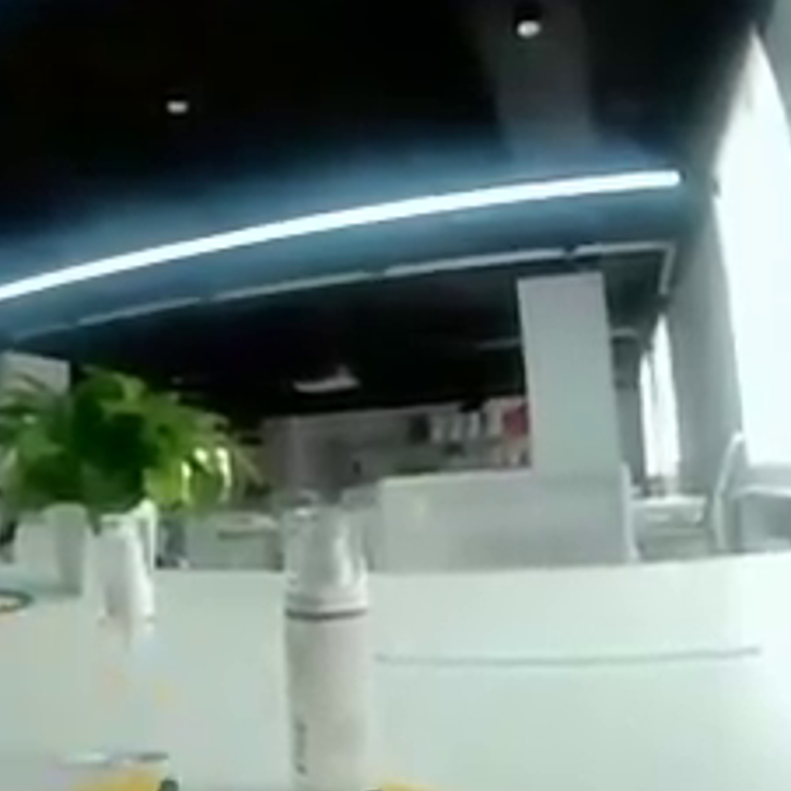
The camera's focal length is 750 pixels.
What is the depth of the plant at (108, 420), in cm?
99.1
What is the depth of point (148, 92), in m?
3.019
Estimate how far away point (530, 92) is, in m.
3.079
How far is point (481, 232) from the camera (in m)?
4.648
